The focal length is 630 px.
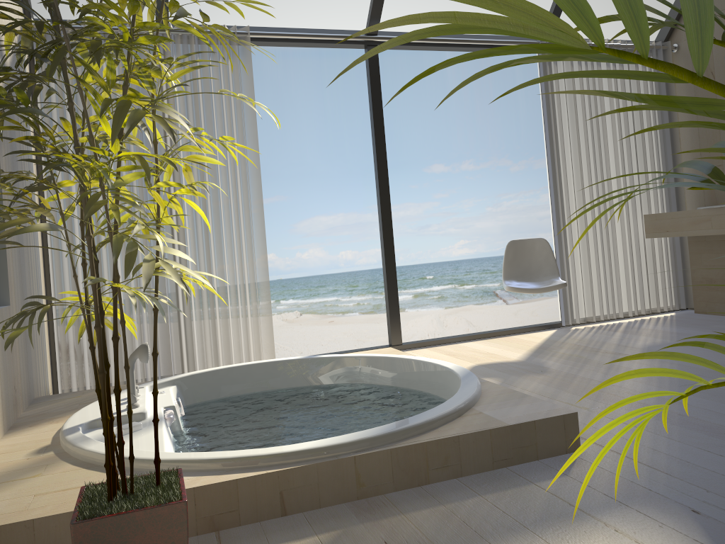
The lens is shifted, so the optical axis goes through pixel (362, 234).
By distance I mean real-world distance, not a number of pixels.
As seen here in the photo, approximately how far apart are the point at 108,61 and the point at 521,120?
14759 millimetres

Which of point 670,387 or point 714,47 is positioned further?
point 714,47

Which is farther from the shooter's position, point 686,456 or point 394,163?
point 394,163

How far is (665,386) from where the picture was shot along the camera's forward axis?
8.92ft

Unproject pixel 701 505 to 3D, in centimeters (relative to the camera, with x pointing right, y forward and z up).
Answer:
(85, 156, -68)

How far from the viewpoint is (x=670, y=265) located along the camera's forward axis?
189 inches

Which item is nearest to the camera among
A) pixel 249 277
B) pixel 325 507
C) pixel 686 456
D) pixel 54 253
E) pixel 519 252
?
pixel 325 507

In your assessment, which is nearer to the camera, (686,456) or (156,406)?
(156,406)

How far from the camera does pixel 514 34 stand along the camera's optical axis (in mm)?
408

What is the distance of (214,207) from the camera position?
12.2 ft

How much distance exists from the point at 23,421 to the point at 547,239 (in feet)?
44.8

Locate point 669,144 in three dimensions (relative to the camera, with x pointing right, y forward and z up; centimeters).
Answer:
(236, 482, 69)

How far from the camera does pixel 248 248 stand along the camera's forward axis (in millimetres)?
3783

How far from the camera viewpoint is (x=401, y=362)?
3.04 metres

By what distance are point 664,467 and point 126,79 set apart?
5.82 ft

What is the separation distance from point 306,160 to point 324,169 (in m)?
0.48

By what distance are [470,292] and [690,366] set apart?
468 inches

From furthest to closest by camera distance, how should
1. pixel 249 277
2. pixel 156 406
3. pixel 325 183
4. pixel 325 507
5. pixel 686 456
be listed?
pixel 325 183
pixel 249 277
pixel 686 456
pixel 325 507
pixel 156 406

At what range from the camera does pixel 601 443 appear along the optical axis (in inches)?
81.6

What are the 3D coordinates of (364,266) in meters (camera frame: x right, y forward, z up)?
(0.04, 14.67, -0.76)

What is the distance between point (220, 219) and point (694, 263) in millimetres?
3502

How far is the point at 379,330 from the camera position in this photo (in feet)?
48.1

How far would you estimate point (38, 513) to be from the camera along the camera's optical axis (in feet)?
5.03
